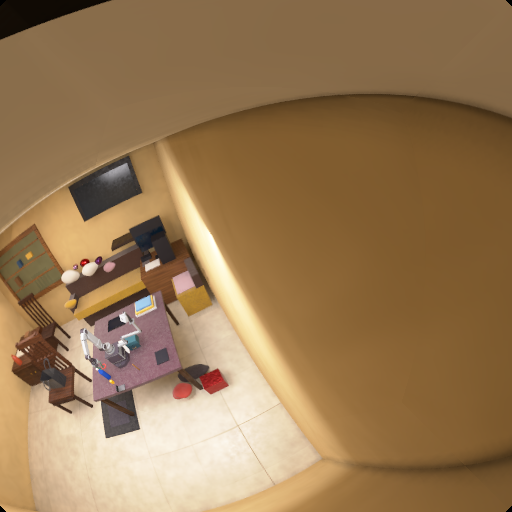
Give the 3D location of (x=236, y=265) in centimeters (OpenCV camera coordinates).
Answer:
(-7.1, 3.5, 78.1)

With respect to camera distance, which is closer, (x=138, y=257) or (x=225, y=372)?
(x=225, y=372)

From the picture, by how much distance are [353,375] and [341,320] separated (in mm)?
126

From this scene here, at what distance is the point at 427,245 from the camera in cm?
12.5

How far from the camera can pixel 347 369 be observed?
0.321 m

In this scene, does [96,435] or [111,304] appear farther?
[111,304]

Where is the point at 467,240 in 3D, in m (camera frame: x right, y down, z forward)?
(0.138, -0.010, 0.092)

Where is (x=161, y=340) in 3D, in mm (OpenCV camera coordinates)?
(-1054, 942, 2118)

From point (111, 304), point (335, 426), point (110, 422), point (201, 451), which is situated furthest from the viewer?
point (111, 304)

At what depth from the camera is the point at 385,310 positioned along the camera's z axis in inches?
7.62

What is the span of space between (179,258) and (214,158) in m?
3.110

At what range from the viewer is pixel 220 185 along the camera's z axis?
535mm

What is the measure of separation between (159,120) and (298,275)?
305 mm

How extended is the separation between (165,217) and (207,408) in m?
3.255

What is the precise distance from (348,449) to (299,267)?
0.767m

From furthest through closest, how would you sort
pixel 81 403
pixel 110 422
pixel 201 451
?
pixel 81 403 > pixel 110 422 > pixel 201 451

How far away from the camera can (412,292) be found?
0.502ft

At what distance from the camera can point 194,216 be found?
1357 mm

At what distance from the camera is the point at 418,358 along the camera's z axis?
16.3 cm

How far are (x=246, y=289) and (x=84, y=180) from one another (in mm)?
3560

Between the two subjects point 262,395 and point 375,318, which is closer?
point 375,318

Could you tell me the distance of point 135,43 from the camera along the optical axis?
0.039 ft

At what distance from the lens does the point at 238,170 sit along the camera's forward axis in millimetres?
388
